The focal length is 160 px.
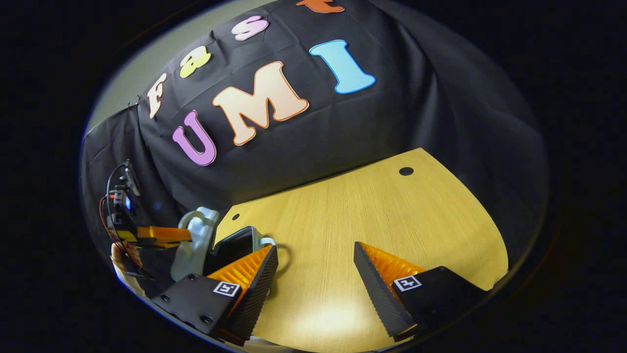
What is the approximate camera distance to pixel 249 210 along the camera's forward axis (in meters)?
0.81

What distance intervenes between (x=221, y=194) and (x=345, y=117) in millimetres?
868

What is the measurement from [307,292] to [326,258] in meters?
0.12

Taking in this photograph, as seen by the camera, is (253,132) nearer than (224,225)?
Yes

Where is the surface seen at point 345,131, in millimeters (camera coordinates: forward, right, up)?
(605, 134, 235)

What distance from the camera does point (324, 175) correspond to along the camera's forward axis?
0.73 meters

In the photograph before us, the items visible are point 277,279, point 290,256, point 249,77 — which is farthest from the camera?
point 249,77

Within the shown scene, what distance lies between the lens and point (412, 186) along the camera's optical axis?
45.4 cm

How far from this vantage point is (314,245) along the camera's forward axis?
0.43m

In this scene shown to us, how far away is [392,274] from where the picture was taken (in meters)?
0.08

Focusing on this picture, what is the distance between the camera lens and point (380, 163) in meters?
0.66

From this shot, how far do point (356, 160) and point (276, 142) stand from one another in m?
0.37

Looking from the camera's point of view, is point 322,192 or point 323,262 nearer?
point 323,262

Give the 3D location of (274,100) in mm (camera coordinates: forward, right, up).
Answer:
(554, -156, 384)

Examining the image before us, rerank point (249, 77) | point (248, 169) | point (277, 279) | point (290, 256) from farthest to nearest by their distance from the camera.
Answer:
point (248, 169), point (249, 77), point (290, 256), point (277, 279)

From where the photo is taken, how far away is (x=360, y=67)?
452 millimetres

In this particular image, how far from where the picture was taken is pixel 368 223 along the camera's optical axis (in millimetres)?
420

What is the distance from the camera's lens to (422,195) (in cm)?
39.5

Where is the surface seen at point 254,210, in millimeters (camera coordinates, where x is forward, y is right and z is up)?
(782, -307, -171)

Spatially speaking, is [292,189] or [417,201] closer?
[417,201]

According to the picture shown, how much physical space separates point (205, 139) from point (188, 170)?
12.26 inches

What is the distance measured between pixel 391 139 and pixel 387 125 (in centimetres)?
7.3

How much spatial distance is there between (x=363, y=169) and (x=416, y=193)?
298mm
